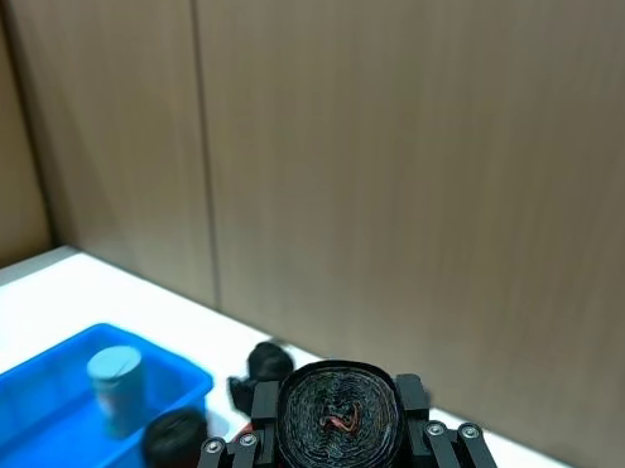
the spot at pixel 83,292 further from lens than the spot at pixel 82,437 Yep
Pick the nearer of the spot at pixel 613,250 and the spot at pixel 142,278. The spot at pixel 613,250
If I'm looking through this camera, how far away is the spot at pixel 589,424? 44.6 centimetres
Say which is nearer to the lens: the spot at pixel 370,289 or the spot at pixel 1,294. The spot at pixel 370,289
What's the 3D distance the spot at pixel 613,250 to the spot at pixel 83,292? 69.4 centimetres
